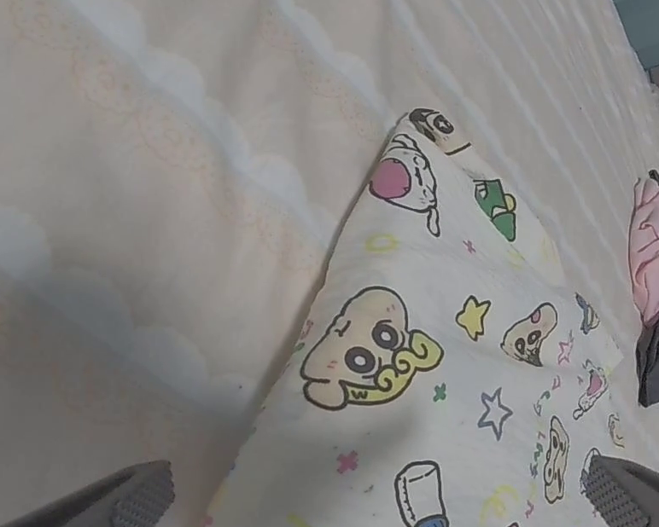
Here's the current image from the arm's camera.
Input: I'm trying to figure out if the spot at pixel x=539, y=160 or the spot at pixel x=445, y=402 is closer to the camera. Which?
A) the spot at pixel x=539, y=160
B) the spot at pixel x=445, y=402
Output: B)
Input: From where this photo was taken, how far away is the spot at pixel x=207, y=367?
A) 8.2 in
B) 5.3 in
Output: B)
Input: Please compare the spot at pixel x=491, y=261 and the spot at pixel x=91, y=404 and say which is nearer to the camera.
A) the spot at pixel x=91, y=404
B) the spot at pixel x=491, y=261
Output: A)
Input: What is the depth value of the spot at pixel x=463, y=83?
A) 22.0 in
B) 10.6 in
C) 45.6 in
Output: B)
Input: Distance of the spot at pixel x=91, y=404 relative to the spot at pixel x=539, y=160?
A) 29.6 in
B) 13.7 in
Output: B)
